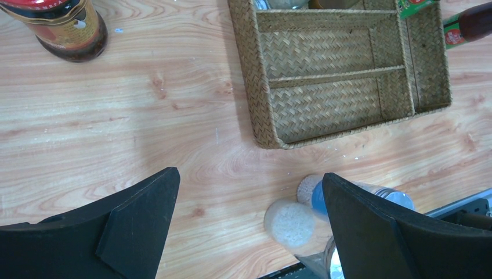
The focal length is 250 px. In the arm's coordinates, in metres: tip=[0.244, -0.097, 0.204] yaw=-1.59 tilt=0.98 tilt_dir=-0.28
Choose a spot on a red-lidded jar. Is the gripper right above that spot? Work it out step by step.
Red-lidded jar: pixel (65, 22)
Going straight down, the gripper lands at: (198, 164)
Error right in the image ≈ -0.125 m
Error up in the image ≈ 0.114 m
Image right, in the arm's axes = (cos(yaw), sin(yaw)) = (cos(-1.59), sin(-1.59)) = (-0.019, -1.000)
Image up, in the arm's axes = (-sin(yaw), cos(yaw)) = (1.000, -0.019)
Move = error right × image right + error up × image up = -0.125 × (-0.019, -1.000) + 0.114 × (1.000, -0.019) = (0.116, 0.123) m
Target = tip + move = (0.244, -0.097) + (0.116, 0.123) = (0.360, 0.026) m
Length of the move = √(0.116² + 0.123²) = 0.169 m
Lined up (within 0.02 m)? 0.169 ≥ 0.02, so no
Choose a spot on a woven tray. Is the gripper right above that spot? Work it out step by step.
Woven tray: pixel (313, 78)
Going straight down, the gripper lands at: (198, 164)
Error right in the image ≈ 0.137 m
Error up in the image ≈ 0.115 m
Image right, in the arm's axes = (cos(yaw), sin(yaw)) = (cos(-1.59), sin(-1.59)) = (-0.019, -1.000)
Image up, in the arm's axes = (-sin(yaw), cos(yaw)) = (1.000, -0.019)
Move = error right × image right + error up × image up = 0.137 × (-0.019, -1.000) + 0.115 × (1.000, -0.019) = (0.112, -0.139) m
Target = tip + move = (0.244, -0.097) + (0.112, -0.139) = (0.356, -0.236) m
Length of the move = √(0.112² + (-0.139)²) = 0.179 m
Lined up (within 0.02 m)? 0.179 ≥ 0.02, so no
